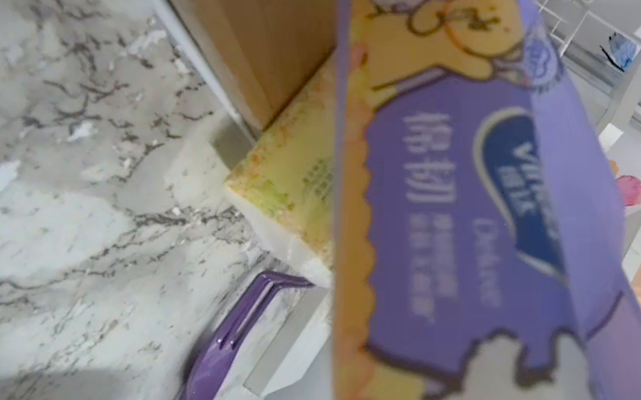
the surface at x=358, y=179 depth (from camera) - 8.8cm
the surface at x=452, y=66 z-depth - 9.4cm
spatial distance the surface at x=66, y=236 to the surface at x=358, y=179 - 11.1cm
